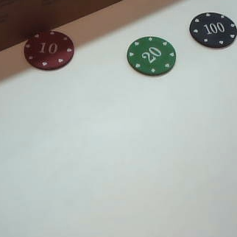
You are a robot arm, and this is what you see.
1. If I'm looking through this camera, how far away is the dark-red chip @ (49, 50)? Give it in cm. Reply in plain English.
Seen from the camera, the dark-red chip @ (49, 50) lies at a depth of 25.9 centimeters.
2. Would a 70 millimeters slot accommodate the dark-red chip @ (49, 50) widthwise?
yes
